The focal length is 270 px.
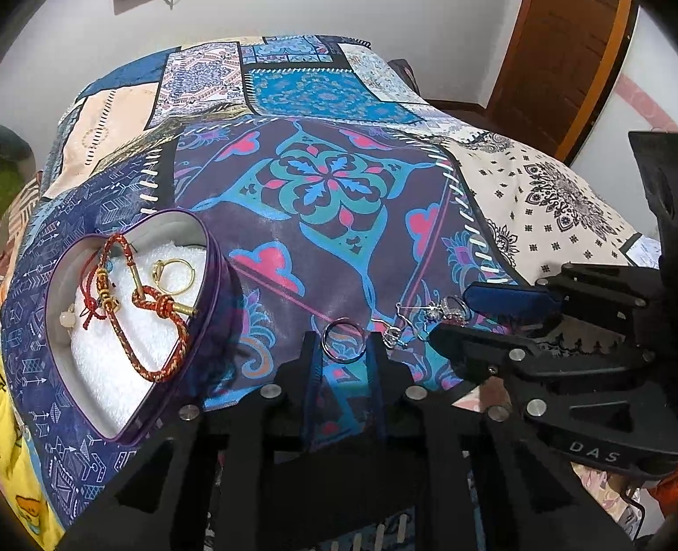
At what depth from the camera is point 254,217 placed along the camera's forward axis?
13.4 cm

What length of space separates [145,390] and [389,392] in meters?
0.08

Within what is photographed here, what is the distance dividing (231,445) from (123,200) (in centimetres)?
15.9

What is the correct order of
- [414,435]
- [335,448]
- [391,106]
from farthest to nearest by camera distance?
[391,106] → [335,448] → [414,435]

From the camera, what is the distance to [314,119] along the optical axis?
20.6cm

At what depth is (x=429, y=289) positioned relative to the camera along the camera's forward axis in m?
0.14

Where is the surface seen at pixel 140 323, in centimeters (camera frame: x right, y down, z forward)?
(-7.5, 1.8, 8.1)

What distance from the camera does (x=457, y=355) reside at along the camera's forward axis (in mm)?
117

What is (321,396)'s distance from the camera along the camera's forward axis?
109mm

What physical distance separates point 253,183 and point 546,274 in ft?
0.65

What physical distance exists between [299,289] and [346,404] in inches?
2.29

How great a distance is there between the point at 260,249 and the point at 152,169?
10.2 cm

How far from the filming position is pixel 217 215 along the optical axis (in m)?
0.13

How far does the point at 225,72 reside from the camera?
37.8 cm

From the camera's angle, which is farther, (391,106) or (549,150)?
(549,150)

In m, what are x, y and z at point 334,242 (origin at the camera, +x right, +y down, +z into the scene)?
(-0.002, -0.017, 0.139)

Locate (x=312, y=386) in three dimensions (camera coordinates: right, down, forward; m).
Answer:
(-0.009, 0.038, 0.087)

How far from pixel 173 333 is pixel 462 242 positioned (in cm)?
16.5

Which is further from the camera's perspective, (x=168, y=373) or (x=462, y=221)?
(x=462, y=221)

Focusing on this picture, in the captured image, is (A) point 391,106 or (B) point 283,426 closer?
(B) point 283,426

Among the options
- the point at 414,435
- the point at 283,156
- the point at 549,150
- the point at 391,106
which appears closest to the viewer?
the point at 414,435

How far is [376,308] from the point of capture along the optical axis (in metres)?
0.14

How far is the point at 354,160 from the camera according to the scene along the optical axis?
0.17m
